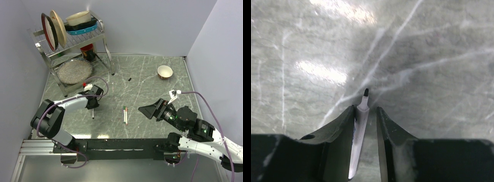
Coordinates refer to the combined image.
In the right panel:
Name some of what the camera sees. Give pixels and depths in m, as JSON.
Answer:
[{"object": "uncapped white pen", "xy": [359, 133], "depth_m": 0.160}]

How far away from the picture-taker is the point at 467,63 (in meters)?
0.137

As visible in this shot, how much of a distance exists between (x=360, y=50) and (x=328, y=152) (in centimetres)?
9.5

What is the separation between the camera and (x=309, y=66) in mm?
138

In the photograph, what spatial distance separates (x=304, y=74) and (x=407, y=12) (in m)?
0.106

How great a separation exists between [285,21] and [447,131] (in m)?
0.188

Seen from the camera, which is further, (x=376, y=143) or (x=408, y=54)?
(x=376, y=143)

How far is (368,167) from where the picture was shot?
0.582 ft

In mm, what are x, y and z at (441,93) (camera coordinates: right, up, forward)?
(67, -2, 147)

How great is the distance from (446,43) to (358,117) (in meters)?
0.106

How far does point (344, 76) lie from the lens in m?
0.142

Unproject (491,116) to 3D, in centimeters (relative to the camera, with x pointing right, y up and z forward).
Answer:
(12.4, -2.7, 15.5)

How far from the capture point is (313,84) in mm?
144

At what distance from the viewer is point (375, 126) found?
159mm

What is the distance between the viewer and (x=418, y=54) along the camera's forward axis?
135 millimetres

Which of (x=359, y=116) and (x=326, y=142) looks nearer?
(x=326, y=142)

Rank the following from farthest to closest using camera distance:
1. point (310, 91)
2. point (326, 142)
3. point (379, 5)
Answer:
point (310, 91)
point (379, 5)
point (326, 142)

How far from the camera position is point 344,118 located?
10.6cm
